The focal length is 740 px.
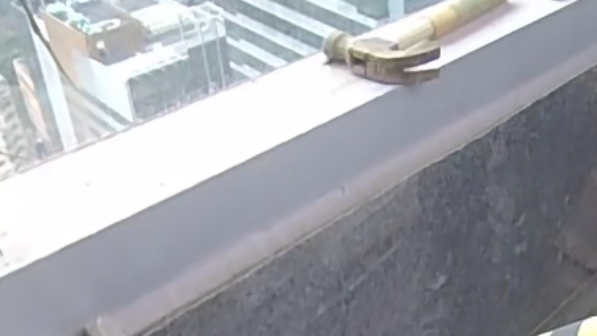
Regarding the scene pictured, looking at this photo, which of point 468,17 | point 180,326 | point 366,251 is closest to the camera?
point 180,326

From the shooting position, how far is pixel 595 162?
99.2 cm

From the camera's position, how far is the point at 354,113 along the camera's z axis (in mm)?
709

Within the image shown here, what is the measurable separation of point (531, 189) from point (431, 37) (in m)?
0.250

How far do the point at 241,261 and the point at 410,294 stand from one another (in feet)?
0.690

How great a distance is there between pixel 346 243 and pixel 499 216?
25.9cm

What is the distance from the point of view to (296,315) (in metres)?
0.687

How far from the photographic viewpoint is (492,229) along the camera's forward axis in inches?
33.96

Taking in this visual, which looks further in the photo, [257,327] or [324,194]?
[324,194]

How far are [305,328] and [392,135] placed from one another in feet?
0.691

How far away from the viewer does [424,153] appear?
0.798 meters

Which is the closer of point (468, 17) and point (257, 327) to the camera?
point (257, 327)

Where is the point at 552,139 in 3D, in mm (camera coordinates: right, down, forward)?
(316, -35, 877)

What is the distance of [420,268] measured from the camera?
0.791 metres

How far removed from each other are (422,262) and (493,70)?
23.4 cm

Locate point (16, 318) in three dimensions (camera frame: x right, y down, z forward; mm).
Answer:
(-198, 107, 573)

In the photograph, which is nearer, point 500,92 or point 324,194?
point 324,194

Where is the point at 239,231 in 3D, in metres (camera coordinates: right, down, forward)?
(-0.049, 0.056, 0.677)

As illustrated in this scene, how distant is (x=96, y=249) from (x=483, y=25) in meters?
0.488

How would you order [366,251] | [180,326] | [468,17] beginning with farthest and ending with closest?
[468,17] > [366,251] > [180,326]

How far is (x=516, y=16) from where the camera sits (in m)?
0.846

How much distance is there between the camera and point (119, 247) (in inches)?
23.63

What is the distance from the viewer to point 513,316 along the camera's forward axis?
100.1cm
